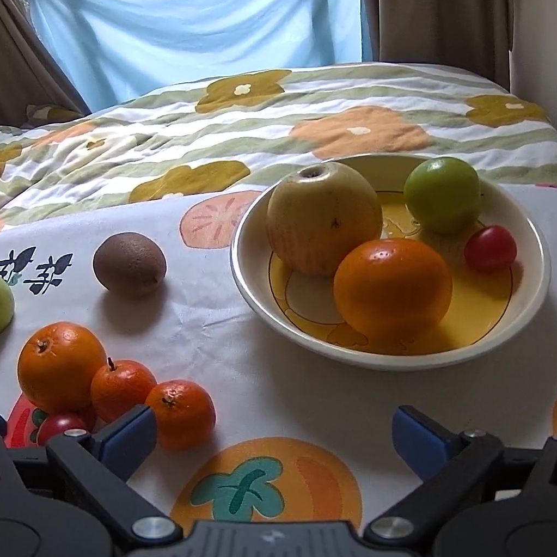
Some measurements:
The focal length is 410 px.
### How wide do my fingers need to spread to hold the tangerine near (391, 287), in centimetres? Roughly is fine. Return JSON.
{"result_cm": 6}

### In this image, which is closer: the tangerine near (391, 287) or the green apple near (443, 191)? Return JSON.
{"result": "tangerine"}

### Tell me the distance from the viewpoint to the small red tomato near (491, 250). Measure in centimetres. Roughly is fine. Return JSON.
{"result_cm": 22}

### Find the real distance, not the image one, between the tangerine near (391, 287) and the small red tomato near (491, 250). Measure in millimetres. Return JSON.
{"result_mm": 92}

